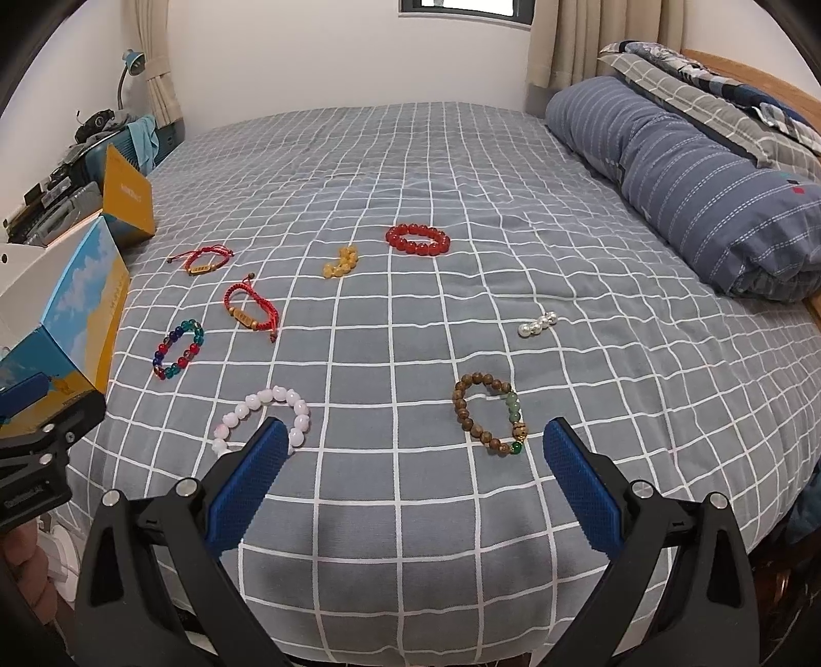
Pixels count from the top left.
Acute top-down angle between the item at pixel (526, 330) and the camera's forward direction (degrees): 62
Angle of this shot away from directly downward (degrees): 43
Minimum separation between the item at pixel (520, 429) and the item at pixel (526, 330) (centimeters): 5.7
